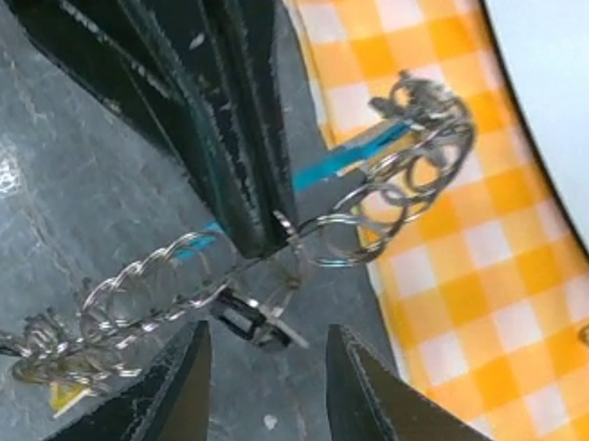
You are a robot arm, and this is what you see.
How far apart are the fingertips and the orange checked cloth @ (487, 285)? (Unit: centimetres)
28.4 centimetres.
